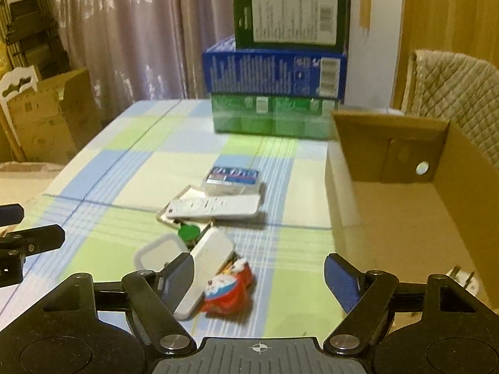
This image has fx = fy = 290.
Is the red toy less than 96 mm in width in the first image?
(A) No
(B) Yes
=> B
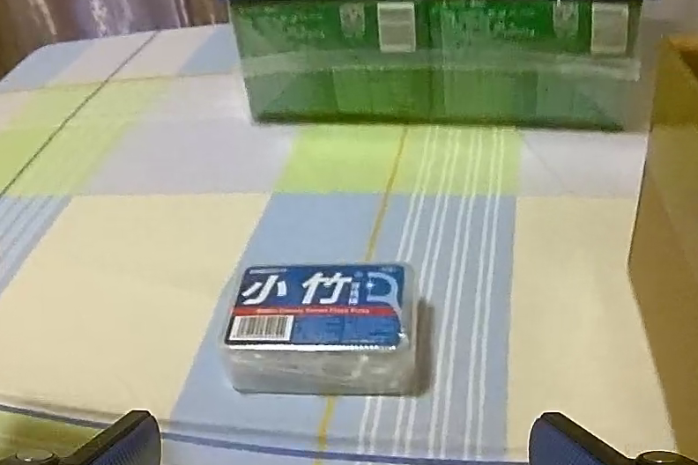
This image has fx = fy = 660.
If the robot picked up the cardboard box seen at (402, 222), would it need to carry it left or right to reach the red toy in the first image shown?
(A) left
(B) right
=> A
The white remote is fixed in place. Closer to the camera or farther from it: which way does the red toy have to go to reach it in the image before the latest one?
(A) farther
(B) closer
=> A
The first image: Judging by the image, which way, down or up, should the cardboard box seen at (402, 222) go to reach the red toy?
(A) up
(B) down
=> B
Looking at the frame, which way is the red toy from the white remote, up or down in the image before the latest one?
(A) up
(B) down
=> B
